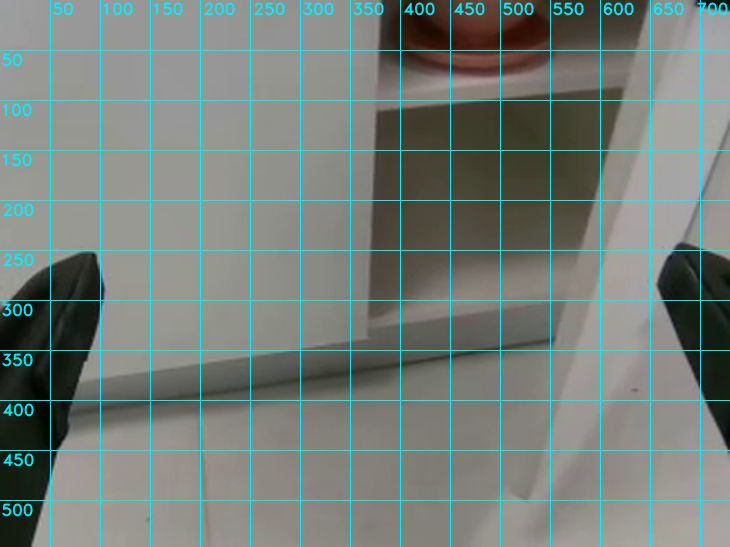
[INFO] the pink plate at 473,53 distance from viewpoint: 0.756 m
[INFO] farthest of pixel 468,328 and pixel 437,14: Pixel 468,328
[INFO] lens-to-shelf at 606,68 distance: 0.775 m
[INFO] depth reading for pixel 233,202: 0.711 m
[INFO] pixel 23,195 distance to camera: 0.664 m
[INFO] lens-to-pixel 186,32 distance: 0.610 m
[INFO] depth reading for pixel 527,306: 0.941 m
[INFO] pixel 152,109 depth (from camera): 0.641 m
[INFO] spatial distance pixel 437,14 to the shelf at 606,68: 0.180 m
